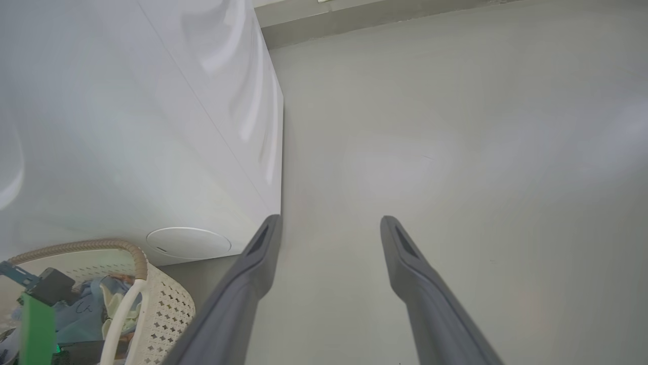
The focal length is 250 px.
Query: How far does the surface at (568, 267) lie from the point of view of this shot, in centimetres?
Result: The surface at (568, 267) sits about 31 centimetres away.
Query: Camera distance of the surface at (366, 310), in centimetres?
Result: Maybe 34 centimetres.
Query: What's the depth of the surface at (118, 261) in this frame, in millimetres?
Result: It's 324 millimetres away.
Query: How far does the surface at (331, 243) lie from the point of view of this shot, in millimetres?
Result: About 404 millimetres.
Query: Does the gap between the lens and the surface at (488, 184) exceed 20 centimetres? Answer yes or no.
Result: yes
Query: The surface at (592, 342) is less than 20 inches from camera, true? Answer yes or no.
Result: yes
